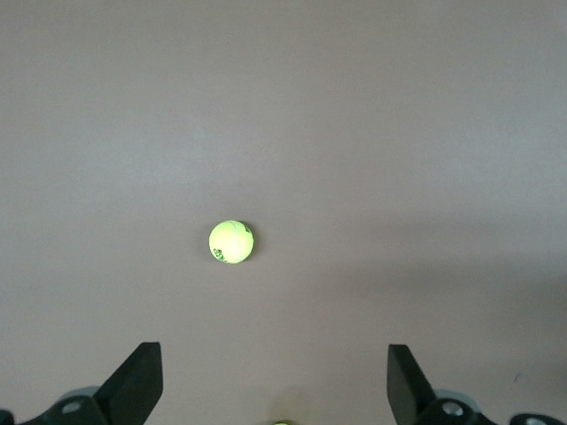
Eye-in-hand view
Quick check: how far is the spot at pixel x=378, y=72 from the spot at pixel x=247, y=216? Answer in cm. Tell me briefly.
Between the spot at pixel x=378, y=72 and the spot at pixel x=247, y=216, the distance is 31.5 centimeters.

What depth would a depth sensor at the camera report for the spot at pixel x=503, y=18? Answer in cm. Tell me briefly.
The estimated depth of the spot at pixel x=503, y=18 from the camera is 60.3 centimeters.

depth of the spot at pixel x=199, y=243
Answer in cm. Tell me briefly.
Looking through the camera, the spot at pixel x=199, y=243 is about 64.7 centimeters away.

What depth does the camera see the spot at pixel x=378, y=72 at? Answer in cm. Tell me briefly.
The spot at pixel x=378, y=72 appears at a camera distance of 61.6 centimeters.

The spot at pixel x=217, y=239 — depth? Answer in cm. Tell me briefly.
In camera coordinates, the spot at pixel x=217, y=239 has a depth of 58.9 centimeters.

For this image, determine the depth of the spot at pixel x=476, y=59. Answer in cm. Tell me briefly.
The spot at pixel x=476, y=59 sits 60.9 centimeters from the camera.

